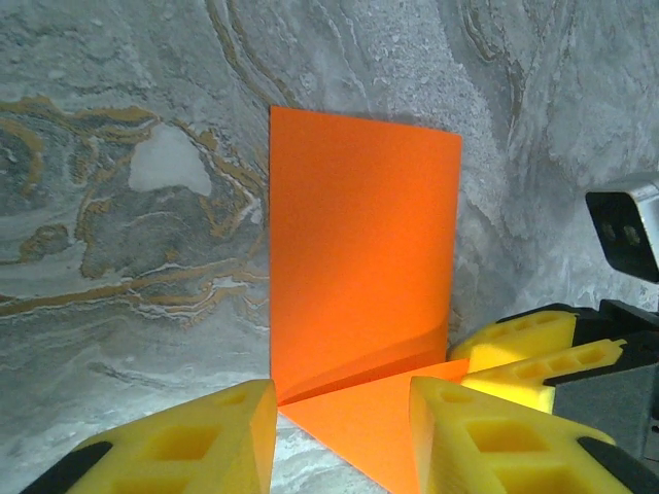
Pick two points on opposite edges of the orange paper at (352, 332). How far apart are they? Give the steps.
Actual size ≈ 13.4 cm
Edge pixels: (345, 457), (366, 120)
Apparent size = √((366 - 345)² + (457 - 120)²) = 338 px
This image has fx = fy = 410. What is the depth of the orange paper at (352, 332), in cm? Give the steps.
Distance from the camera = focal length × actual size / apparent size = 410 × 13.4 / 338 = 16.3 cm
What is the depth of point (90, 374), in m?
0.098
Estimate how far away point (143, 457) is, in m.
0.062
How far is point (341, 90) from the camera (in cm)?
14.1
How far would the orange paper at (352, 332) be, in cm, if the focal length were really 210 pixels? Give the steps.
Distance from the camera = focal length × actual size / apparent size = 210 × 13.4 / 338 = 8.3 cm
